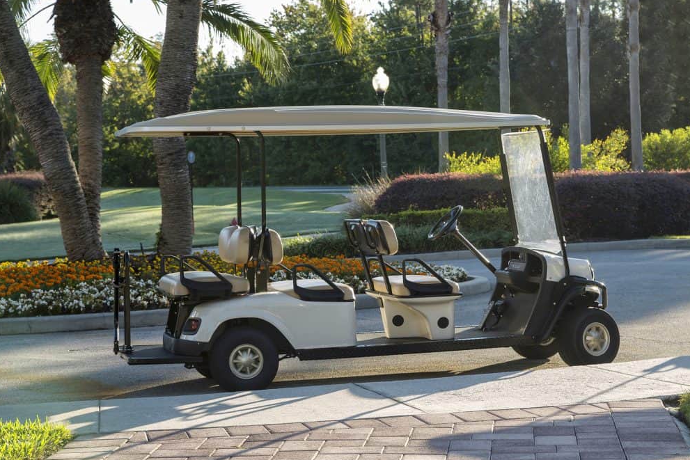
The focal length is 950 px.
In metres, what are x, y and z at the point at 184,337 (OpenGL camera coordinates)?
(-1.15, -0.78, -6.83)

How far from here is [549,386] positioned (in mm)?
6257

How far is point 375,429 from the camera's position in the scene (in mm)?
5265

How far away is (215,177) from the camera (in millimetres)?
56480

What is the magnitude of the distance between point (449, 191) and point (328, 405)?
14.5 metres

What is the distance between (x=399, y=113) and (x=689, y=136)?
24781 millimetres

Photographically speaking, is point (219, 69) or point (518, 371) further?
point (219, 69)

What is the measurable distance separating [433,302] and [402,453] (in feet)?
8.64

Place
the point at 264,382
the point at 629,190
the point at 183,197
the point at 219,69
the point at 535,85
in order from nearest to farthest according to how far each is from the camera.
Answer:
1. the point at 264,382
2. the point at 183,197
3. the point at 629,190
4. the point at 535,85
5. the point at 219,69

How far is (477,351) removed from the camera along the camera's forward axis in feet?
28.0

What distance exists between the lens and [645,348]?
8.33 meters

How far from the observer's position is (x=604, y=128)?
46800mm

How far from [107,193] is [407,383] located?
37.4m

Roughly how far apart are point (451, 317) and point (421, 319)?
233 mm

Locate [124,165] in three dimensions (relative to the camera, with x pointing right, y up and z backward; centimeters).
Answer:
(-1236, 360, -5334)

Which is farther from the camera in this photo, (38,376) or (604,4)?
(604,4)

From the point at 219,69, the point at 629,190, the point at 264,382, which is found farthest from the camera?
the point at 219,69

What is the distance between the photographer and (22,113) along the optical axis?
41.3ft

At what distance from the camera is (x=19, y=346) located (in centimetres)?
930

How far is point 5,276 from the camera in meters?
11.9

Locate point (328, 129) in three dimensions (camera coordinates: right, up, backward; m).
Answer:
(-0.12, 0.75, -7.08)

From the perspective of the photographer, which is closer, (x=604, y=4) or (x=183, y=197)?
(x=183, y=197)

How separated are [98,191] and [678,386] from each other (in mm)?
9935
